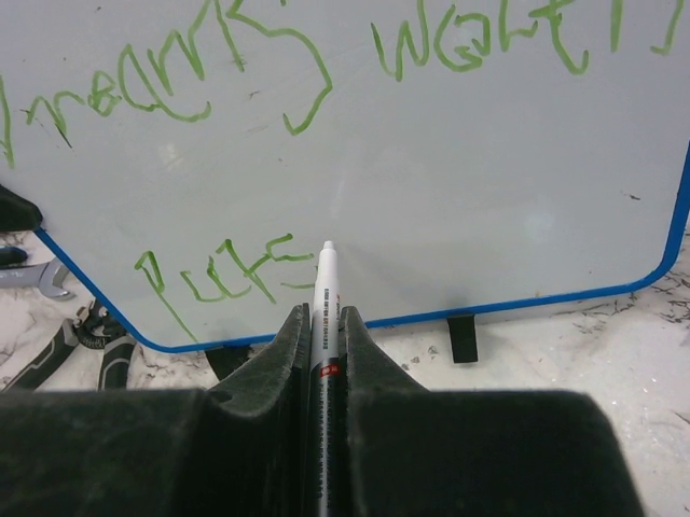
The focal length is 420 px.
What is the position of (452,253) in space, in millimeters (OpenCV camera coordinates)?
(51, -4, 207)

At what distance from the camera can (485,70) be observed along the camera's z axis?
15.0 centimetres

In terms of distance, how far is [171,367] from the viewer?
29.0 cm

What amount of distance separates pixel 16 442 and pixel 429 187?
6.79 inches

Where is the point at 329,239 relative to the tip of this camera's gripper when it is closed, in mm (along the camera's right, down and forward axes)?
(-4, -30, 60)

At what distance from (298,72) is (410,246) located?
0.308 ft

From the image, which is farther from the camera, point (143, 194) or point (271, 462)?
point (143, 194)

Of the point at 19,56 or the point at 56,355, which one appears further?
the point at 56,355

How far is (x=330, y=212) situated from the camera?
199 mm

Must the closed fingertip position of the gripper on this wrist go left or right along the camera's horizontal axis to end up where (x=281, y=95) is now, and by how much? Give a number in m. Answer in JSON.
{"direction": "left", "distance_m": 0.020}

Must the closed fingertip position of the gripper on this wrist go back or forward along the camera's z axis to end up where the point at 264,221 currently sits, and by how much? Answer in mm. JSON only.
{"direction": "forward", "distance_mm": 55}

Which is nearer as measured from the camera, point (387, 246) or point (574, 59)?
point (574, 59)

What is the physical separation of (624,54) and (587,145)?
0.112 ft

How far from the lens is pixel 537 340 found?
22.7 centimetres

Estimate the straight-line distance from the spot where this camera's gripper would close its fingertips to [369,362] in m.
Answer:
0.055

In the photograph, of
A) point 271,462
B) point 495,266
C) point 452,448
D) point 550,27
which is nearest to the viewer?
point 452,448

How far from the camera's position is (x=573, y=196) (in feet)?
0.587

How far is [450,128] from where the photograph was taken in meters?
0.167

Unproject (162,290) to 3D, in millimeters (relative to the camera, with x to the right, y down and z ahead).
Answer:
(-106, 16, 239)

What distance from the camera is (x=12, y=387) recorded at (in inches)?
12.28

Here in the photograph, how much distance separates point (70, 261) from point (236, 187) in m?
0.113

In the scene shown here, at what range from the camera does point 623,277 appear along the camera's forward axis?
0.661ft

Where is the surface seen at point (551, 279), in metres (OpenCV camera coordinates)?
(0.100, 0.009, 0.207)

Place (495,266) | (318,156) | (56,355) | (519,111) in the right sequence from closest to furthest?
1. (519,111)
2. (318,156)
3. (495,266)
4. (56,355)

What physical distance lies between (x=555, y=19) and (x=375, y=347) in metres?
0.122

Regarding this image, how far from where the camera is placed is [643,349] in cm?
21.0

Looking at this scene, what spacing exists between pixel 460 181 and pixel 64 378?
12.52 inches
